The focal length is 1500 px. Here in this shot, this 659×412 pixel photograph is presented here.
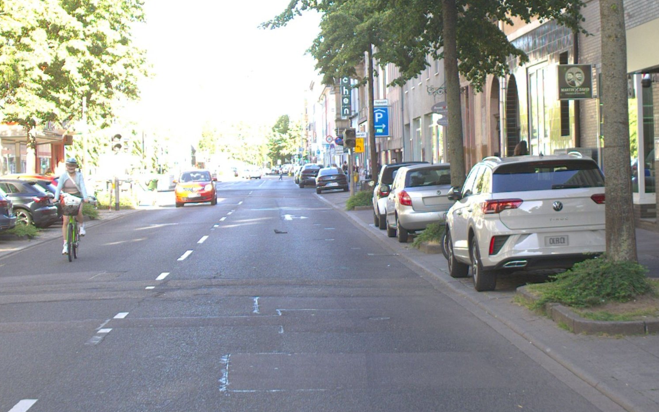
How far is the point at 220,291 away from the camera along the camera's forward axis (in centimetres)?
1782

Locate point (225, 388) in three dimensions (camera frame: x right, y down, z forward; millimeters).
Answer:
(-700, 1222, 10156)

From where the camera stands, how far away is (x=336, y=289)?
17.9 metres

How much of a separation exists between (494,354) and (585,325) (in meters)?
1.31

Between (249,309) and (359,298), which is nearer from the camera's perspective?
(249,309)

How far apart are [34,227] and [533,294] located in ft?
69.9

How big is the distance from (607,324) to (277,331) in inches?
116

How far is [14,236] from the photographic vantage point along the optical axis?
3399 centimetres

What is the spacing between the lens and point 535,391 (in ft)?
32.7

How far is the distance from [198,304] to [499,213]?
3533 mm

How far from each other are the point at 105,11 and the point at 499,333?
3352cm

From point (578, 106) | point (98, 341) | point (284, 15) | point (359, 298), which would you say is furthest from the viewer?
point (578, 106)

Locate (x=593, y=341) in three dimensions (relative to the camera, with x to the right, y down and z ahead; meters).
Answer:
(2.14, 1.08, 12.21)

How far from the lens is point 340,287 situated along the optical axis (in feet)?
59.4

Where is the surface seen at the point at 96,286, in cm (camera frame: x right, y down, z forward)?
(-294, 101, 1893)

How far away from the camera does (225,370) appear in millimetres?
10983

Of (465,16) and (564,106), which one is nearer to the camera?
(465,16)

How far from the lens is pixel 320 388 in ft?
33.5

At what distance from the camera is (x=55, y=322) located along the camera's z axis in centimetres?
1464

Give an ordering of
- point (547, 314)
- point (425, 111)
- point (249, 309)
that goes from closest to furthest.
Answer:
point (547, 314) < point (249, 309) < point (425, 111)

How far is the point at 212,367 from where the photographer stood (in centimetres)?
1119

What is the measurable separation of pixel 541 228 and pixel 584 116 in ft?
56.8
